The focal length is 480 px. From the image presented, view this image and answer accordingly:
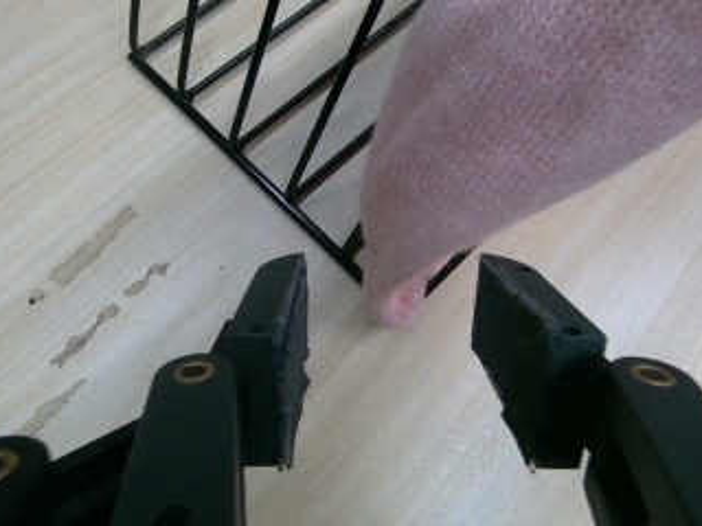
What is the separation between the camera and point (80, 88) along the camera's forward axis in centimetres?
19.9

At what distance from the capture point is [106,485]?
0.06m

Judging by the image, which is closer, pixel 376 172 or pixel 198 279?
pixel 376 172

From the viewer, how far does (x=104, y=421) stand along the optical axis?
16.3cm

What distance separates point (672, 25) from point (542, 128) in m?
0.02

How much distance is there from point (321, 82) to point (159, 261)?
10.4cm

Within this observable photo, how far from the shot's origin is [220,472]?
53 mm

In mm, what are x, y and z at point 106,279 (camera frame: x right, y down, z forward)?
(-92, 6, 177)

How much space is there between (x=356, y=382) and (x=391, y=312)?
0.113ft

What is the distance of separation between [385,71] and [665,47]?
16.3cm

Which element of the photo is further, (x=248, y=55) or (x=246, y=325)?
(x=248, y=55)

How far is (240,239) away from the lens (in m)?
0.19

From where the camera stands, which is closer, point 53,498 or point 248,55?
point 53,498

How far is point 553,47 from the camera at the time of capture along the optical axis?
0.236 feet

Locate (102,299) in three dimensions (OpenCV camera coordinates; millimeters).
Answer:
(-92, 13, 175)

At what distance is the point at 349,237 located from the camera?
18.8 centimetres

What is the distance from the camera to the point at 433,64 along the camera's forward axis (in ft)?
0.29

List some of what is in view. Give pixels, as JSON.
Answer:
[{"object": "cloth", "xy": [413, 290]}]
